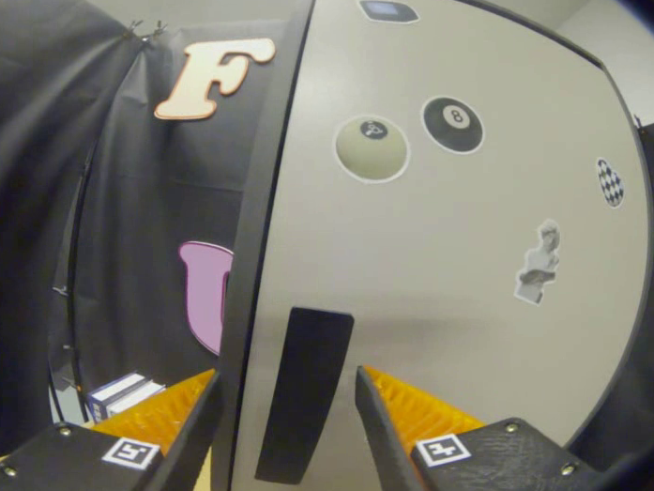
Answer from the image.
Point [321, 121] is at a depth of 0.165 meters.
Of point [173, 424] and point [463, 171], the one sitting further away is point [463, 171].
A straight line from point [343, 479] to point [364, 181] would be 0.223 meters long.
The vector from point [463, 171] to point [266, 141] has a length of 0.116 meters.
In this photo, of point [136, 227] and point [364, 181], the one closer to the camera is point [364, 181].
